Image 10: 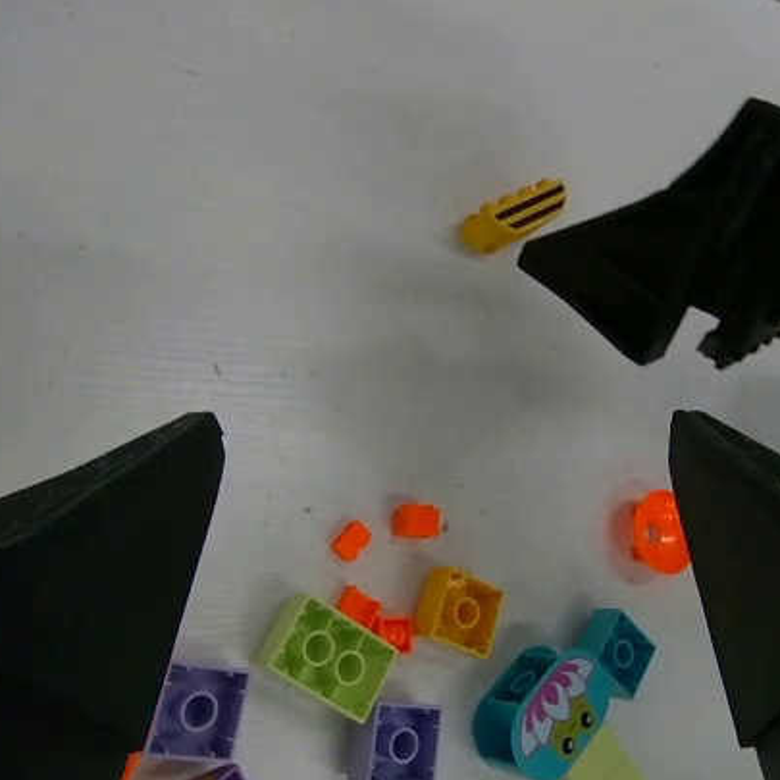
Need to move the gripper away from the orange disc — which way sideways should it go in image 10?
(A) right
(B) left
(B)
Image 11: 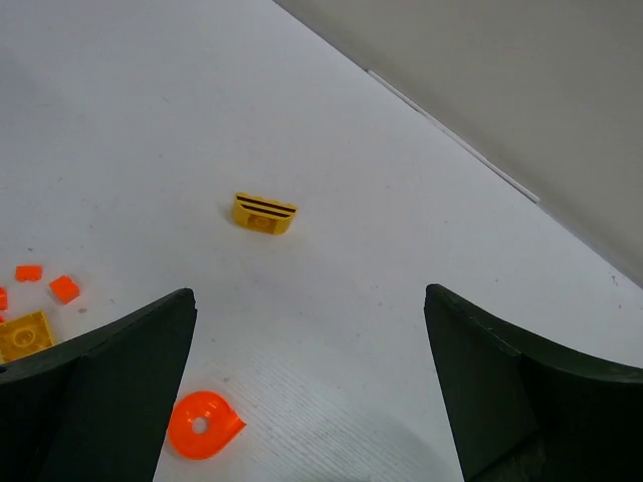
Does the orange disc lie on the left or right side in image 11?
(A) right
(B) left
(B)
